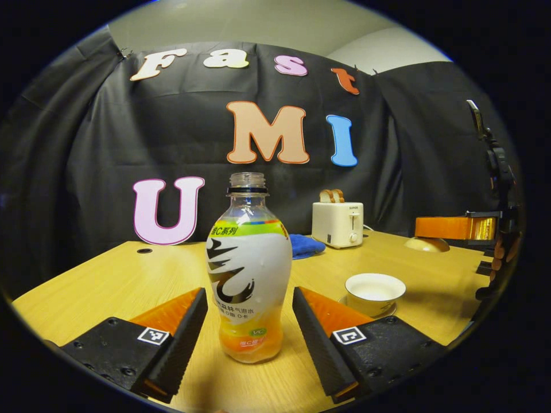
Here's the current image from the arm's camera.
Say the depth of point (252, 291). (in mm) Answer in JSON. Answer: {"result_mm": 103}
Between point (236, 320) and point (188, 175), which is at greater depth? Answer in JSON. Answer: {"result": "point (188, 175)"}
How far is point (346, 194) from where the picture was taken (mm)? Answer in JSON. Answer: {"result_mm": 830}
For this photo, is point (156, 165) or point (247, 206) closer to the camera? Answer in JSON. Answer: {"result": "point (247, 206)"}
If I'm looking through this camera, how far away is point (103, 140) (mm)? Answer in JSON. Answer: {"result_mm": 464}
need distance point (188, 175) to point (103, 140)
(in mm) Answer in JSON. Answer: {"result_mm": 464}
